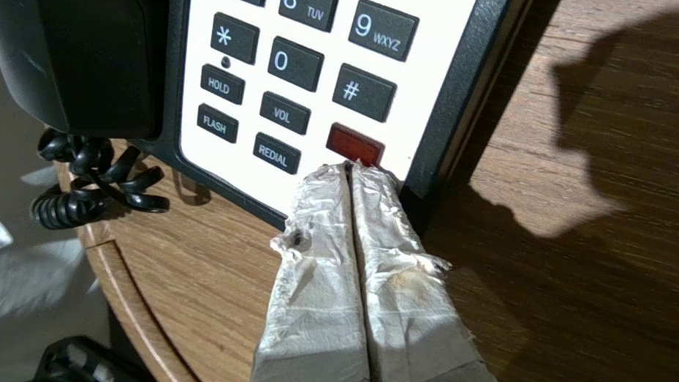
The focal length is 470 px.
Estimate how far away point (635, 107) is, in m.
0.111
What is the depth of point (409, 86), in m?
0.105
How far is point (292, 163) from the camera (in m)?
0.129
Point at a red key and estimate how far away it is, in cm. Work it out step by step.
Location: (354, 145)
Endpoints: (329, 134), (381, 158)
Apparent size = √((381 − 329)² + (158 − 134)²) = 57 px
Actual size ≈ 1.4 cm
Depth = focal length × actual size / apparent size = 470 × 1.4 / 57 = 11.5 cm
